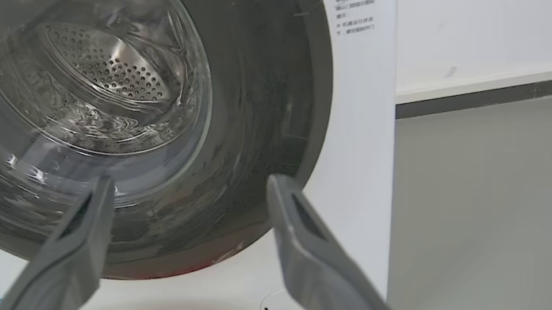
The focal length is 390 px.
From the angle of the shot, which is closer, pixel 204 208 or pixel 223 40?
pixel 223 40

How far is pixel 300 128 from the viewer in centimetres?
34.1

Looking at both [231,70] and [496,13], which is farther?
[496,13]

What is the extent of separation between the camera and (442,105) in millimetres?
1080

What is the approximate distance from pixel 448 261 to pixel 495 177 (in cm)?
23.9

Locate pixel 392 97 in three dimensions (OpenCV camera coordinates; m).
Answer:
(0.101, -0.052, 0.383)

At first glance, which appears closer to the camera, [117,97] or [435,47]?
[117,97]

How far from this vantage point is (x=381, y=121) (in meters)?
0.40

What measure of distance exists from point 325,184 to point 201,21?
21.7 centimetres

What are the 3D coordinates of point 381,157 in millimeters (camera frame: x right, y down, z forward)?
(100, 2, 420)

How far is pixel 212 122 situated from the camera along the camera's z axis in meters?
0.37

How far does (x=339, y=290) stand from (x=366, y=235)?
0.42 meters

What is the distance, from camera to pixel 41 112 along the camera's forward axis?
40.9 centimetres

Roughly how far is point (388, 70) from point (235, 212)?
0.19 m

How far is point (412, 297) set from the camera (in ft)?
2.20

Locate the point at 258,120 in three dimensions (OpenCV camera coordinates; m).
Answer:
(-0.016, -0.030, 0.350)

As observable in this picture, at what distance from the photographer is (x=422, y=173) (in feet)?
2.97

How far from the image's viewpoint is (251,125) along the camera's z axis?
0.35 metres

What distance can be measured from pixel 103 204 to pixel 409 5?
957 millimetres

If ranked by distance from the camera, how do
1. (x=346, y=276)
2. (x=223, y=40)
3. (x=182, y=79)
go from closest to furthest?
(x=346, y=276) → (x=223, y=40) → (x=182, y=79)

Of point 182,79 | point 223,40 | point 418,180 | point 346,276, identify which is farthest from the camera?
point 418,180

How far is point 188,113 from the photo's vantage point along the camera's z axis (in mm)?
398

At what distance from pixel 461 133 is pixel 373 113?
2.257ft
